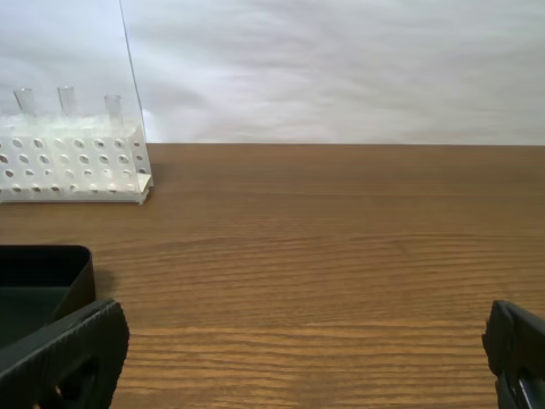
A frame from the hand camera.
point [99, 111]/point [489, 217] farther from lens: Point [99, 111]
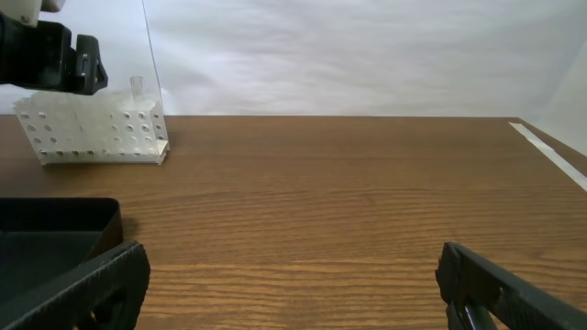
point [404, 237]/point [138, 108] farther from lens: Point [138, 108]
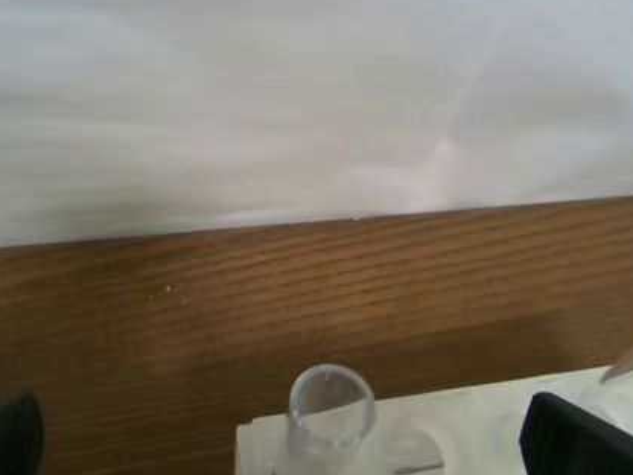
point [82, 384]/point [20, 227] farther from lens: Point [20, 227]
